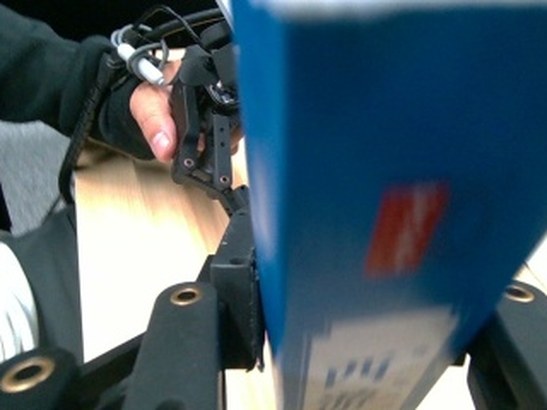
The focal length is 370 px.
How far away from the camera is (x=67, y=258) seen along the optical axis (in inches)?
14.36

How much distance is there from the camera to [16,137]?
1.446 meters

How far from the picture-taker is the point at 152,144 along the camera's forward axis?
0.241m

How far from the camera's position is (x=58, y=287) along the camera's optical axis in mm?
339

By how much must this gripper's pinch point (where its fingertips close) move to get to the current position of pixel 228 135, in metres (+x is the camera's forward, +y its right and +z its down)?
(0.119, -0.044, -0.051)

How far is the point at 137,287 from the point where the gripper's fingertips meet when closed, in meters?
0.203

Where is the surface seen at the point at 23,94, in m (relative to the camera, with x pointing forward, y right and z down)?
(0.313, -0.203, -0.090)

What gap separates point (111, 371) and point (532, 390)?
66 millimetres

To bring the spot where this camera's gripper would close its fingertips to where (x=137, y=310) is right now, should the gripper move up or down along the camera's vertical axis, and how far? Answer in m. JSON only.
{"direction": "down", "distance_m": 0.064}

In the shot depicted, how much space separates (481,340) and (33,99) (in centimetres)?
35.9

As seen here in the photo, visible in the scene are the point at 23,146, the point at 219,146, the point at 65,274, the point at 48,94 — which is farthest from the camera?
the point at 23,146

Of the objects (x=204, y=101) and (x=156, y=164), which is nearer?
(x=204, y=101)

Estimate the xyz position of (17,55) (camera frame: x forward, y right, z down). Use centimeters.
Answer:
(30.2, -19.9, -11.7)

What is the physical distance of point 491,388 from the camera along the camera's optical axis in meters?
0.065

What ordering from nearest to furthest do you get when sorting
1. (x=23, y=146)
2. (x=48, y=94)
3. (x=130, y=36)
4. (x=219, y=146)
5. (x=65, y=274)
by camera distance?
(x=219, y=146), (x=130, y=36), (x=48, y=94), (x=65, y=274), (x=23, y=146)

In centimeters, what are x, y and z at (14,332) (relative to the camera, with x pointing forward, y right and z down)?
(29.0, -19.4, 9.6)

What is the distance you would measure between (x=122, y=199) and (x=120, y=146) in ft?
0.158

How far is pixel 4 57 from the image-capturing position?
30.1 cm

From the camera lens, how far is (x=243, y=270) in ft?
0.243

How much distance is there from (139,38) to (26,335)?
239 mm

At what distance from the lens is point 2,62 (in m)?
0.302

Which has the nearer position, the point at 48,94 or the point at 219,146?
the point at 219,146

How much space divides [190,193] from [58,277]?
5.56 inches

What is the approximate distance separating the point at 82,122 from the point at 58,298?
0.504 ft

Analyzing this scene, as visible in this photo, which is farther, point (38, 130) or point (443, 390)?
point (38, 130)

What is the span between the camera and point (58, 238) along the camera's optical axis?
1.272 ft

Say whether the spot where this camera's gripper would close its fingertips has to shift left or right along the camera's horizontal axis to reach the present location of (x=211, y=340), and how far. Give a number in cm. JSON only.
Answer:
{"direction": "left", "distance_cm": 2.6}
